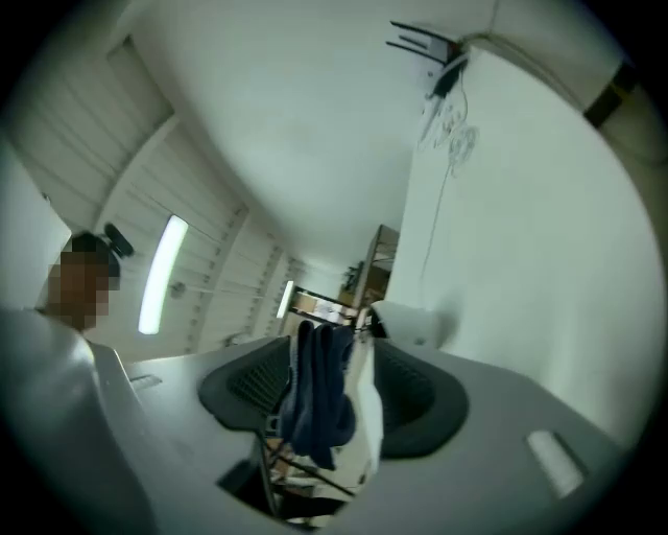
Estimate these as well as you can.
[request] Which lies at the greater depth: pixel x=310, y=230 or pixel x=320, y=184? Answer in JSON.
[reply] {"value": "pixel x=310, y=230"}
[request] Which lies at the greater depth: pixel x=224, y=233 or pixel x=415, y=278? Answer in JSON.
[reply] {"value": "pixel x=224, y=233"}
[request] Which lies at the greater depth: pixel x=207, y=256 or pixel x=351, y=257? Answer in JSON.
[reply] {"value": "pixel x=351, y=257"}
